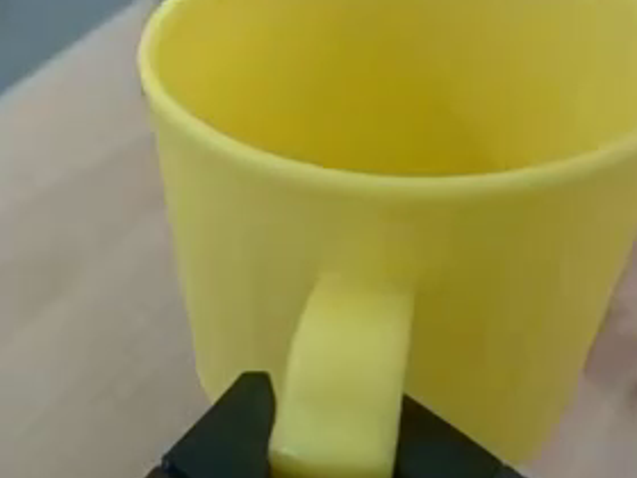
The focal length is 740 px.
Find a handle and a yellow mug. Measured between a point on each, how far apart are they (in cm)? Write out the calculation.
Handle: at (335, 426), depth ≈ 8.2 cm
Yellow mug: at (422, 87), depth ≈ 15.8 cm
Difference in the image plane ≈ 6.4 cm
Depth difference = 15.8 - 8.2 = 7.6 cm
Distance = √(difference in the image plane² + depth difference²) = √(6.4² + 7.6²) = 9.9 cm
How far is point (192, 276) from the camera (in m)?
0.13
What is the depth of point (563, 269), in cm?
10.5
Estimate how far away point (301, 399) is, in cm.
8.5
